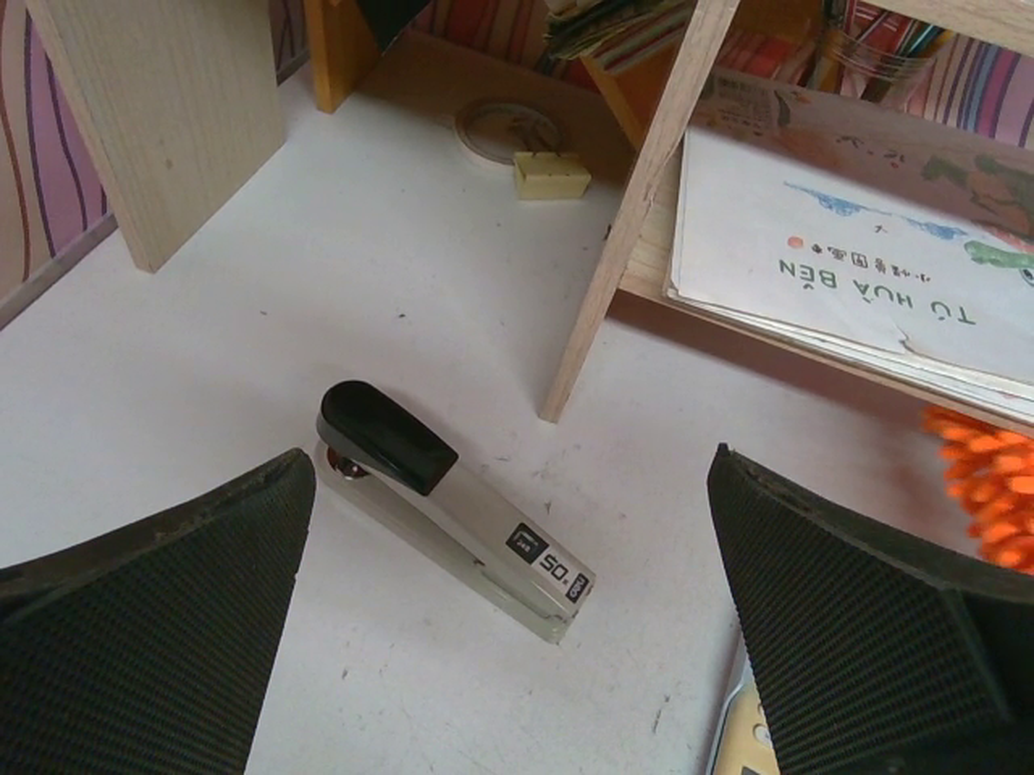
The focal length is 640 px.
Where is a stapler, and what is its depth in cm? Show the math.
Position in the image: (382, 459)
Opposite edges: (319, 413), (581, 605)
Apparent size = √((581 − 319)² + (605 − 413)²) = 325 px
True size ≈ 14.0 cm
Distance = focal length × true size ÷ apparent size = 640 × 14.0 ÷ 325 = 27.6 cm
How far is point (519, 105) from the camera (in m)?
0.528
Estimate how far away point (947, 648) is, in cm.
6.4
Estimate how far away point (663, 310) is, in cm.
42.7
